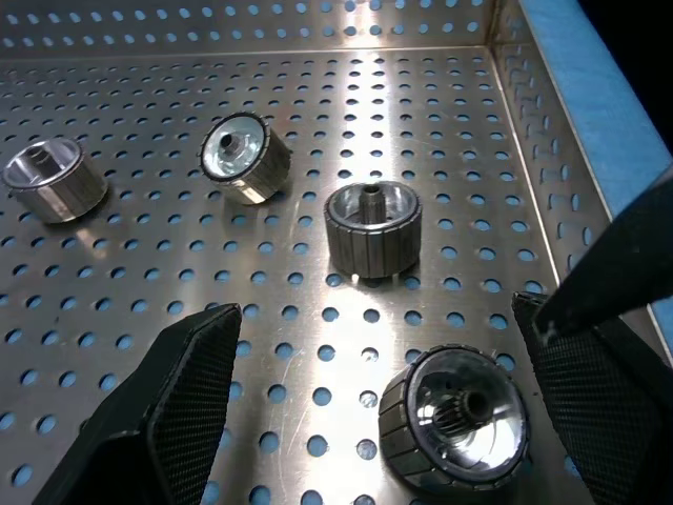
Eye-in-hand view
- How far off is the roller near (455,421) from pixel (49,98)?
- About 30.0 cm
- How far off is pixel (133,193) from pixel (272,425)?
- About 13.6 cm
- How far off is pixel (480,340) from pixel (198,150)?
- About 16.7 cm
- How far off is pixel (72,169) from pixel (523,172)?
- About 20.4 cm
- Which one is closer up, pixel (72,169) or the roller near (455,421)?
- The roller near (455,421)
